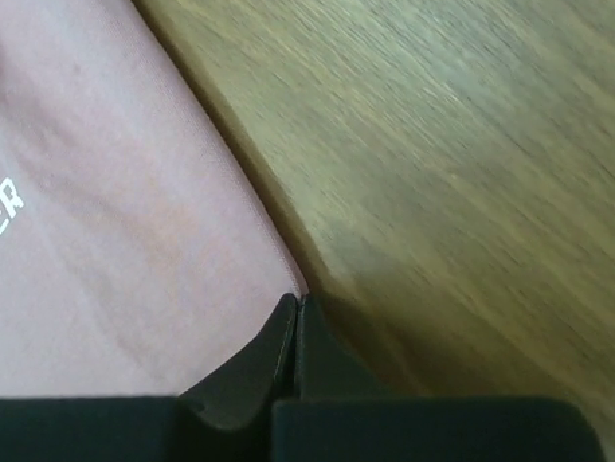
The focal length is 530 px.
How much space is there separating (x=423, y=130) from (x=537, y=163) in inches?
1.08

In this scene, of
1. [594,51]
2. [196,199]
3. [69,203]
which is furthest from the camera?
[69,203]

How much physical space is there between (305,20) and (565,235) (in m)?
0.084

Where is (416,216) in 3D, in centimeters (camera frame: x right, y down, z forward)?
(2.8, -0.4, 13.2)

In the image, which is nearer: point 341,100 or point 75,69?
point 341,100

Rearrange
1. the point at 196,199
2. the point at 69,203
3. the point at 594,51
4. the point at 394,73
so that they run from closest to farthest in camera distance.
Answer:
the point at 594,51, the point at 394,73, the point at 196,199, the point at 69,203

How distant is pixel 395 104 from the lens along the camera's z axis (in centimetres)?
13.1

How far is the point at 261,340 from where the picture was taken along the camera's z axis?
0.109 m

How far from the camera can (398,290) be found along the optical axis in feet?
0.451

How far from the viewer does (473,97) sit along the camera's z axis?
12.2 cm

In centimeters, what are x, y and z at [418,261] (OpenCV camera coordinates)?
(2.8, 0.8, 13.4)

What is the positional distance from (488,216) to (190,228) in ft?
0.288

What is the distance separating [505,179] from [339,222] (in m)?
0.044

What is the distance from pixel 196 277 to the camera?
16.5 centimetres

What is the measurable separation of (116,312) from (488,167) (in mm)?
131

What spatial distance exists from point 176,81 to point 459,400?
0.144m

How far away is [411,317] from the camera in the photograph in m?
0.137

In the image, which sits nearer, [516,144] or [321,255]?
[516,144]

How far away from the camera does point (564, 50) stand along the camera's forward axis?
4.39 inches

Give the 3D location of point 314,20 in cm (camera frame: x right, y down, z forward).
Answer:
(0.2, -5.4, 13.7)

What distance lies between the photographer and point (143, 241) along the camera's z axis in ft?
0.564

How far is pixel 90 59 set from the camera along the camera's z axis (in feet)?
0.548

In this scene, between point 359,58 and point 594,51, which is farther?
point 359,58
